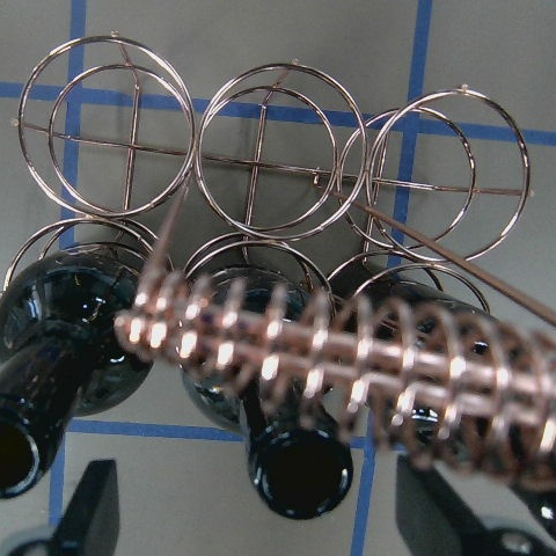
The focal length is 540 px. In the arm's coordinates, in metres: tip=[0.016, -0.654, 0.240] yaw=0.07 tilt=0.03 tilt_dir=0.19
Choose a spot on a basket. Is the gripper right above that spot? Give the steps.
Basket: at (328, 349)
Spot straight below the gripper: (251, 457)
Gap right in the image ≈ 0.007 m
Gap up in the image ≈ 0.054 m
Image right, in the arm's axes = (cos(yaw), sin(yaw)) = (cos(0.07), sin(0.07)) = (0.998, 0.070)
Image up, in the arm's axes = (-sin(yaw), cos(yaw)) = (-0.070, 0.998)
Move = gap right * image right + gap up * image up = 0.007 * (0.998, 0.070) + 0.054 * (-0.070, 0.998) = (0.003, 0.054) m
New position = tip + move = (0.016, -0.654) + (0.003, 0.054) = (0.019, -0.600) m
Distance to move = sqrt(0.003^2 + 0.054^2) = 0.054 m
Lined up (within 0.02 m)? 0.054 >= 0.02, so no
